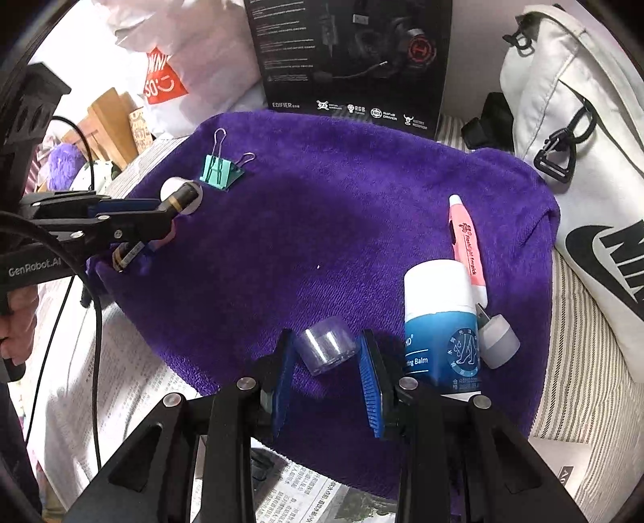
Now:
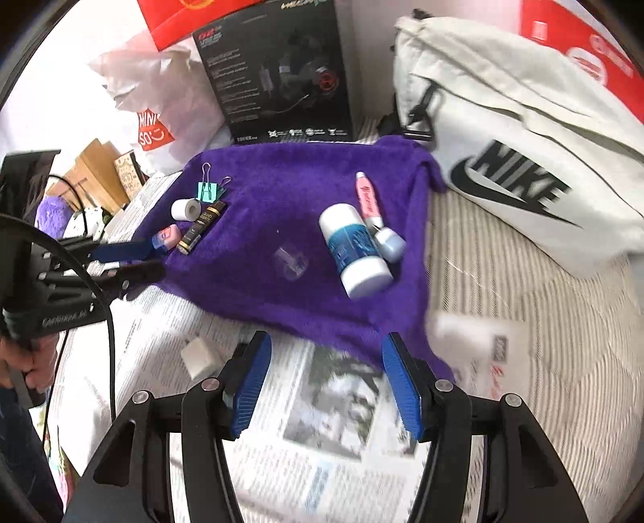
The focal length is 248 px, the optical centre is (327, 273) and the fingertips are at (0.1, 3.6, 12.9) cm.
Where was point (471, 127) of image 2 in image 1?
[620, 189]
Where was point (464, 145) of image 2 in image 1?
[603, 207]
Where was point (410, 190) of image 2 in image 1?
[522, 245]
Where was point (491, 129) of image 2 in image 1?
[638, 204]
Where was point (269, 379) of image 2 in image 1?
[278, 500]
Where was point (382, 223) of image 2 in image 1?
[486, 297]
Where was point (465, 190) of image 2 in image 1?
[577, 262]
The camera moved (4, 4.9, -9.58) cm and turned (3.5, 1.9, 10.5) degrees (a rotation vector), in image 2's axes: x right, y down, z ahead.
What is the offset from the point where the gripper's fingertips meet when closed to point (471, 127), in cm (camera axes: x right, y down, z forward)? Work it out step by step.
Same point in image 1: (620, 189)
Lens distortion: too large to triangulate
Depth ~ 16.3 cm
Right of the camera ~ 12.7 cm
Down from the camera ~ -12.9 cm
Offset = (right, down, depth) - fingertips = (12.7, -12.9, 16.3) - (0.1, 3.6, 12.9) = (12.6, -16.5, 3.4) cm
Would the fingertips close on that exact spot? no
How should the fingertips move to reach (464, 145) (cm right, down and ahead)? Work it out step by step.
Same point in image 1: (603, 207)
Lens distortion: too large to triangulate
Depth ~ 18.0 cm
Right of the camera ~ 12.6 cm
Down from the camera ~ -11.8 cm
Offset = (right, down, depth) - fingertips = (12.6, -11.8, 18.0) - (0.1, 3.6, 12.9) = (12.5, -15.4, 5.1) cm
Would the fingertips close on that exact spot? no
